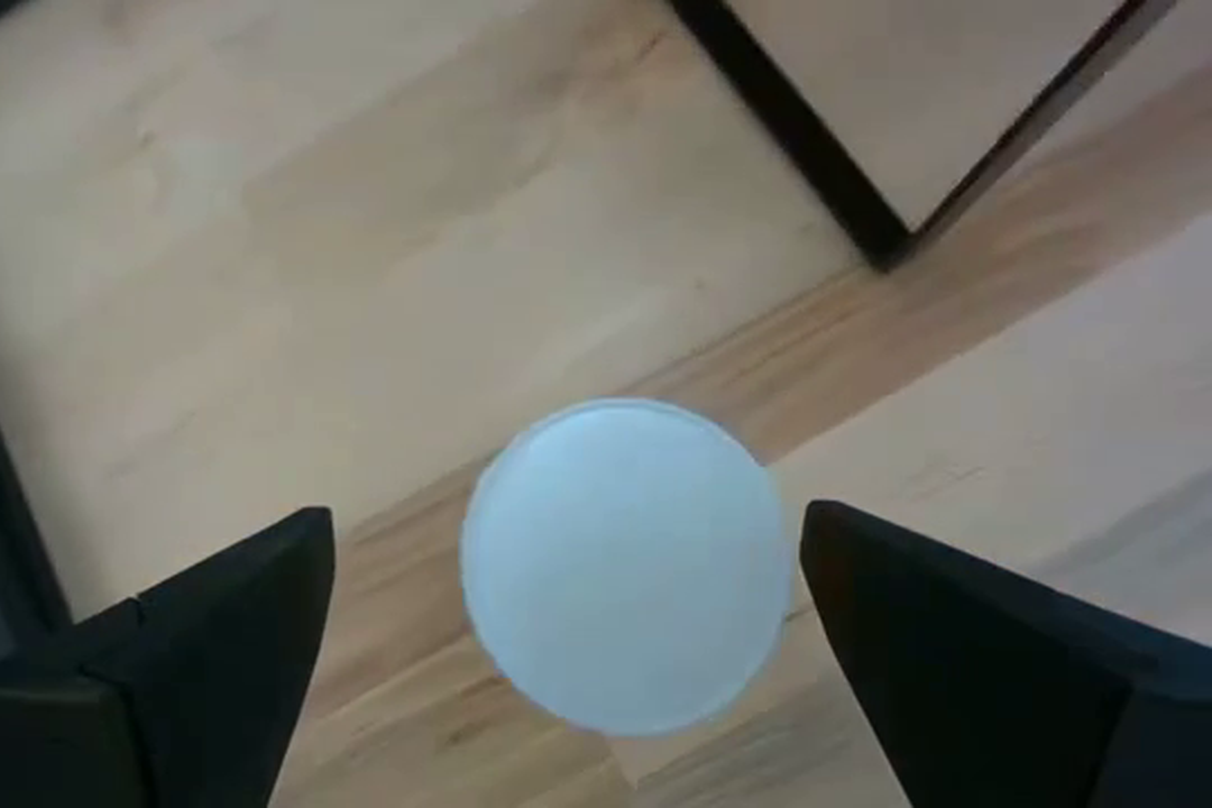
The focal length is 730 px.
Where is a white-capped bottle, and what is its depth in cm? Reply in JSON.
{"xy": [622, 564], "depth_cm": 10.1}
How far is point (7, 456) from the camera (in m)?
0.19
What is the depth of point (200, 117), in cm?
20.2
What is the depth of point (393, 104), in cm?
19.2
